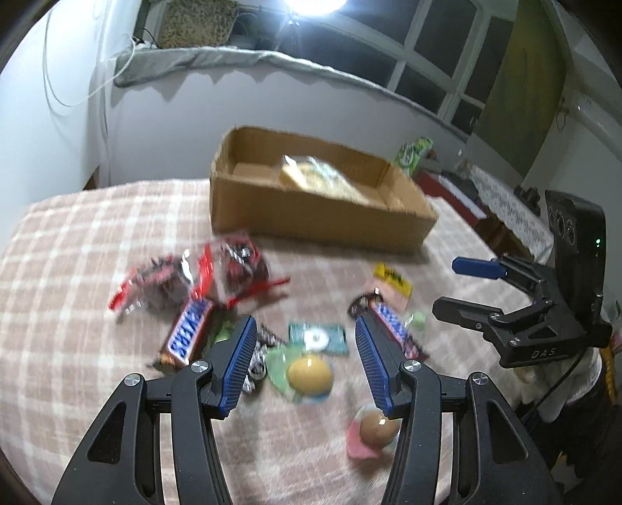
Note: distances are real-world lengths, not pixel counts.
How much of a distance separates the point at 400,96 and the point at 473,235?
0.63 m

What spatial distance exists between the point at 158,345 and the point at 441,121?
3.993ft

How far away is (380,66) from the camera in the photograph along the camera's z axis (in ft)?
4.00

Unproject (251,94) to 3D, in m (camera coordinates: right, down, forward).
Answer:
(-0.156, -0.461, 0.547)

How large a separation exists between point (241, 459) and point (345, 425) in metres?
0.07

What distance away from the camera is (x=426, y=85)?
55.42 inches

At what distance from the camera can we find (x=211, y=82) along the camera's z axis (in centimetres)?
47.4

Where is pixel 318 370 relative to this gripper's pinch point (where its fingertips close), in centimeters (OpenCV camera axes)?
(0.8, 3.7, 1.3)

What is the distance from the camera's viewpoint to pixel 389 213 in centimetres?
23.1

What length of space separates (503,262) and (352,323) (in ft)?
0.54

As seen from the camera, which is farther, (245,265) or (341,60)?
(341,60)

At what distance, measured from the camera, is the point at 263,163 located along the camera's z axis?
340 mm

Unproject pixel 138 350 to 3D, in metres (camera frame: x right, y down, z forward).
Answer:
(-0.116, 0.064, 0.127)

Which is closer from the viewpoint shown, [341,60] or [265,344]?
[265,344]

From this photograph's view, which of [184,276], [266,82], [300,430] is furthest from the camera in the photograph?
[266,82]

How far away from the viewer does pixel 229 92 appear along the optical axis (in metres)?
0.52

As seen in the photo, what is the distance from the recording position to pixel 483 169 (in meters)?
1.11

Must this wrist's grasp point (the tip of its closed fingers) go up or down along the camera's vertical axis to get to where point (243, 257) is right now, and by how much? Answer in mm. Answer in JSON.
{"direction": "up", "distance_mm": 35}

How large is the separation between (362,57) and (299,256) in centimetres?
165.4

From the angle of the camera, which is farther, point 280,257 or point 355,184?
point 355,184

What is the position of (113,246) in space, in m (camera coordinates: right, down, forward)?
(-0.188, -0.012, 0.177)

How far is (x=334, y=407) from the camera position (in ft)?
0.46

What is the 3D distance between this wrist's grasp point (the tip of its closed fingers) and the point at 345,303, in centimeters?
8.9

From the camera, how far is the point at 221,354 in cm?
8.5

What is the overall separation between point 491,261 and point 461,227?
0.29 meters

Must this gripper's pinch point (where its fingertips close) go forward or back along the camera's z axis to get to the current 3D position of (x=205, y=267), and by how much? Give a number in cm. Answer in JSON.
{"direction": "forward", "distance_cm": 2.6}

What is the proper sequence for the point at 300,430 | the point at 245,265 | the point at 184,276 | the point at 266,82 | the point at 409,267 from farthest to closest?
the point at 266,82, the point at 409,267, the point at 245,265, the point at 184,276, the point at 300,430
